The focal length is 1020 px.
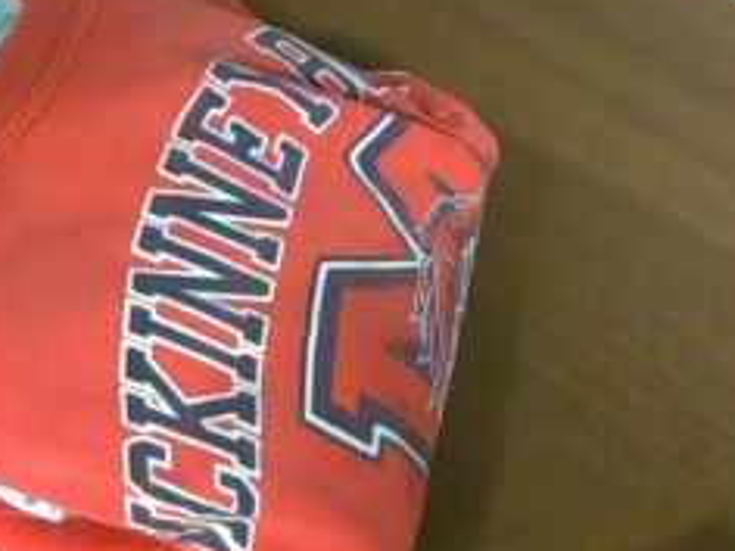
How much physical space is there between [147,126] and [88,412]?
0.091 metres

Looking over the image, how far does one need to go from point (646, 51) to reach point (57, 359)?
0.338 m

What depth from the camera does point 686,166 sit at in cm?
48.0

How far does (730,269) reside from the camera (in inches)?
18.14

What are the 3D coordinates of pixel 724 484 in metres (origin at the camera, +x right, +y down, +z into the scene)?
(0.148, 0.087, 0.417)

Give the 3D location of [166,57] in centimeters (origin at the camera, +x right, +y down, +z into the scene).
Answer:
(-6.5, -7.1, 33.1)

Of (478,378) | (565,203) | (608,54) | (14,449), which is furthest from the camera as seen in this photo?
(608,54)

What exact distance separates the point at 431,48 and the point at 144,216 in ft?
0.694

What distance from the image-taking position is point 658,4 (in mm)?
518

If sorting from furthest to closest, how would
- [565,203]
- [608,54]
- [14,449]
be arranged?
[608,54] → [565,203] → [14,449]

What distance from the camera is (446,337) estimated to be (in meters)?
0.365

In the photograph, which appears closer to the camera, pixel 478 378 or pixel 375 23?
pixel 478 378

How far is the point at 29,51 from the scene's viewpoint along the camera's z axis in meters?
0.312

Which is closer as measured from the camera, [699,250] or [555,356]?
[555,356]

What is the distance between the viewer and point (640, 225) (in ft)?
1.511

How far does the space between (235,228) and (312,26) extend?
0.586 ft

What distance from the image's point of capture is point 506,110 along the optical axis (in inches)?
18.56

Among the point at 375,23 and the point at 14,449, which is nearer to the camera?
the point at 14,449

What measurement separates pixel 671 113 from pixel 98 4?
0.936ft

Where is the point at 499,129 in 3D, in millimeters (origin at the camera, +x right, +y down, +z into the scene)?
(61, -68, 467)

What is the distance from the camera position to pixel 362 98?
379 mm

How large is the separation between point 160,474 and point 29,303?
0.063m

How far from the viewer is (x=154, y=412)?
0.305 metres
